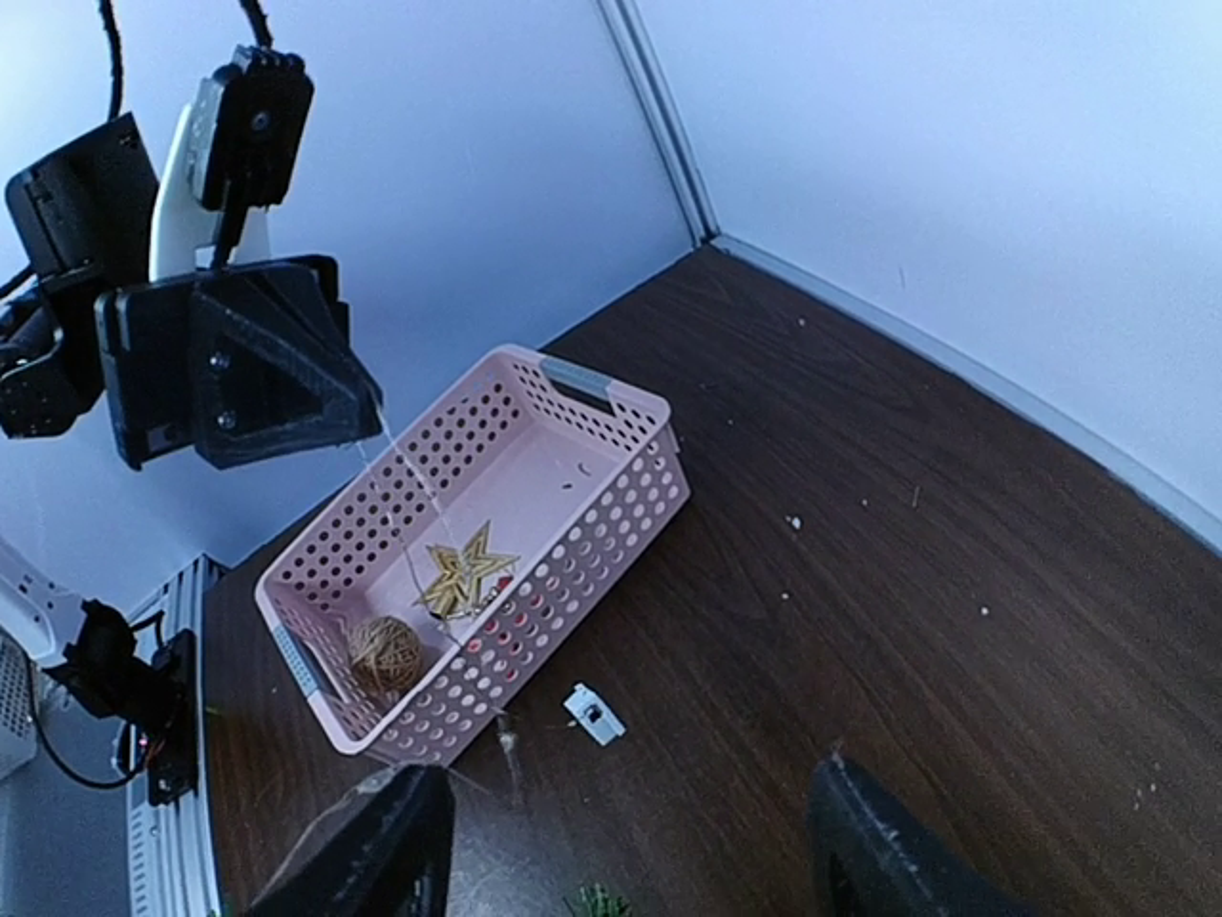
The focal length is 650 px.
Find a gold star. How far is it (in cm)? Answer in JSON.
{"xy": [455, 591], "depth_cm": 47.8}
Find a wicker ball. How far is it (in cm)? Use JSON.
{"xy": [384, 648], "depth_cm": 41.2}
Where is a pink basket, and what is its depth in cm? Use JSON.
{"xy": [541, 447], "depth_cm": 55.8}
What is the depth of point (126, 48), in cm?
38.0
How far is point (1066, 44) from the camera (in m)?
0.235
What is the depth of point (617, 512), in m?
0.407
